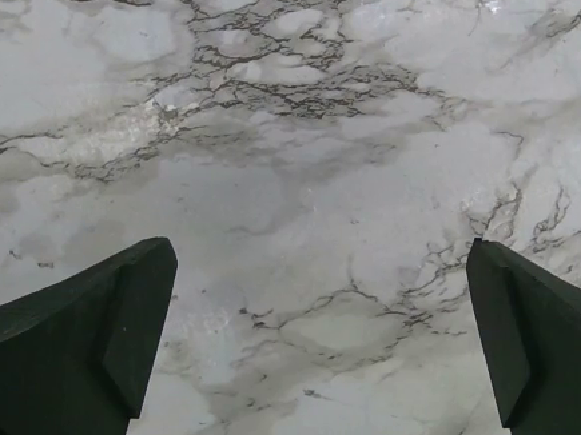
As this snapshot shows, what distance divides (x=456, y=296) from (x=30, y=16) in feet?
0.750

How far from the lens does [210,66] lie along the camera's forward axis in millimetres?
227

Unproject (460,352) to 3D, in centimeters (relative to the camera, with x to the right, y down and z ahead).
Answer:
(8.7, 7.0, 26.6)

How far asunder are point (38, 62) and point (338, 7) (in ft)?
0.420

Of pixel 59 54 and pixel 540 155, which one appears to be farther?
pixel 540 155

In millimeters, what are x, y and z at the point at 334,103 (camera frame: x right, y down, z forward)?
(20, -52, 236)

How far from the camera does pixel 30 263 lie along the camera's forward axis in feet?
0.776

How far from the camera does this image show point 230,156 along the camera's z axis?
0.773 ft

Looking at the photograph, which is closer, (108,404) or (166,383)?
(108,404)

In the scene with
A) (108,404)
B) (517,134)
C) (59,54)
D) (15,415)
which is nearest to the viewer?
(15,415)

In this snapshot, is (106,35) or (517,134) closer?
(106,35)

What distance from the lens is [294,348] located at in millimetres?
256

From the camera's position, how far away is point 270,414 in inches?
10.29

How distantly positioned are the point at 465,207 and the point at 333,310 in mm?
82

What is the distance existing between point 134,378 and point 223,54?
0.478 ft

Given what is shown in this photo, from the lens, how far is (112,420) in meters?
0.120

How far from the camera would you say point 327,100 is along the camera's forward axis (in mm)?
235

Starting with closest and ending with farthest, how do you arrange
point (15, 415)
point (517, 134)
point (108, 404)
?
point (15, 415)
point (108, 404)
point (517, 134)

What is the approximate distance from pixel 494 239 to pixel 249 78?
0.144 meters

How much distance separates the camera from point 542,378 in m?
0.097

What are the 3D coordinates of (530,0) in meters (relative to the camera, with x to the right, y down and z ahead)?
(0.115, -0.104, 0.235)

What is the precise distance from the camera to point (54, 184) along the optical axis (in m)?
0.231

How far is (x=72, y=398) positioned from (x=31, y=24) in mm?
173
